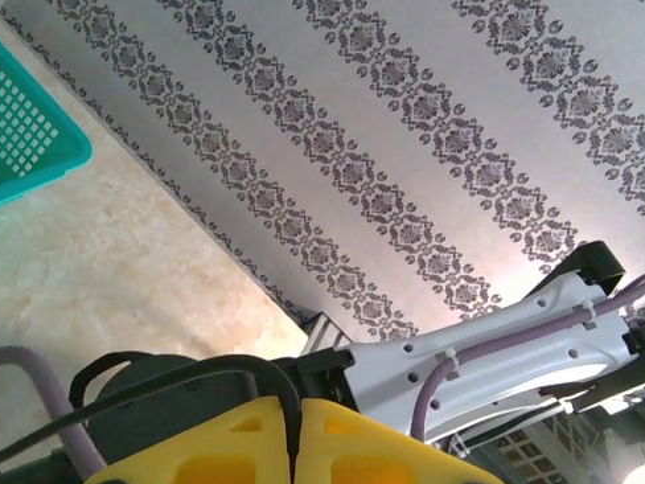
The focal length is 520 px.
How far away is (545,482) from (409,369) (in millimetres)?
836

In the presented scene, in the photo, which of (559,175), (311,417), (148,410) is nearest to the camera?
(311,417)

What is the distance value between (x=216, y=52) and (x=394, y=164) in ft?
0.964

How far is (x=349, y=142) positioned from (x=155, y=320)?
34.7cm

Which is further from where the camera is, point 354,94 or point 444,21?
point 354,94

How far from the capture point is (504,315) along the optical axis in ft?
1.081

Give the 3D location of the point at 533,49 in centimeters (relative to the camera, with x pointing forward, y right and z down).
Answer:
(60.5, 24.0, -22.0)

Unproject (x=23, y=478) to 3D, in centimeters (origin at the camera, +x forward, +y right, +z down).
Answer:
(23.5, -14.1, 11.1)

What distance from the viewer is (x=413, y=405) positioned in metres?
0.293

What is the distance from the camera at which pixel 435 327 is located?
0.801m

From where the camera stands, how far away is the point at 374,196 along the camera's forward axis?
0.739m

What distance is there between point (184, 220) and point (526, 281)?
1.599ft

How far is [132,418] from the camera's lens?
20.1 centimetres

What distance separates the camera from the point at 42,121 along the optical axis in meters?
0.545

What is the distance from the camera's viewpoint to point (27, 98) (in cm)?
54.1

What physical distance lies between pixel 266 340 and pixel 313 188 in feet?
0.748

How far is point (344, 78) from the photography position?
682 millimetres

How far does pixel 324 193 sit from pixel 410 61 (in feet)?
0.713

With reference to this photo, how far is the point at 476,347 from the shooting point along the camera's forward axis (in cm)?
31.3

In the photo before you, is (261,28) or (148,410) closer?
(148,410)

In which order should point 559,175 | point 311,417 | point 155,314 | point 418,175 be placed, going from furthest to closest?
point 418,175
point 559,175
point 155,314
point 311,417

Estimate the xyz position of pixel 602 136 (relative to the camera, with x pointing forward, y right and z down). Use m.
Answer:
(0.625, 0.326, -0.123)

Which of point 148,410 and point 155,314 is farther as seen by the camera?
point 155,314
